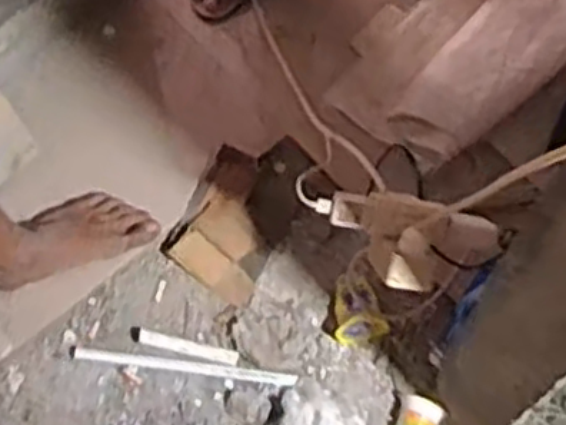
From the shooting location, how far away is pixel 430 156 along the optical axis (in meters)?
1.426

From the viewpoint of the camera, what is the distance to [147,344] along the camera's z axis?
53.76 inches

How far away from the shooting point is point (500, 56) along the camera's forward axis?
57.05 inches

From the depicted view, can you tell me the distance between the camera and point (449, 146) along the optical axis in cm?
140.3

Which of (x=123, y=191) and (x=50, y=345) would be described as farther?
(x=123, y=191)

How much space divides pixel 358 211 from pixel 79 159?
63.5 centimetres

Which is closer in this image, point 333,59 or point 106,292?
point 106,292

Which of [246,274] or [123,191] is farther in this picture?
[123,191]

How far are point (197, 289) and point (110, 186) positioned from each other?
28.8 cm

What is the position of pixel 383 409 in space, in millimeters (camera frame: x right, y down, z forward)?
(142, 278, 1321)

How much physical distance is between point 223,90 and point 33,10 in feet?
1.095

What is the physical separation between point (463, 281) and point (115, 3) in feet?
2.291

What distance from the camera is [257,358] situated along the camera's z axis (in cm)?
133.7

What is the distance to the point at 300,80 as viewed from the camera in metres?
1.540

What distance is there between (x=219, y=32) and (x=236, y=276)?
1.407 feet

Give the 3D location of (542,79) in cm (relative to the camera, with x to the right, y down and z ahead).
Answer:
(38.8, -19.9, 141.3)

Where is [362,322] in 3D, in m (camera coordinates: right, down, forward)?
(0.113, 0.157, 1.337)

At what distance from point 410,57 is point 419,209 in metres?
0.422

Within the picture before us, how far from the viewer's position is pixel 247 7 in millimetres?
1545

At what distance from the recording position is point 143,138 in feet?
5.202

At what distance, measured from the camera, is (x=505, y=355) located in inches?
40.28
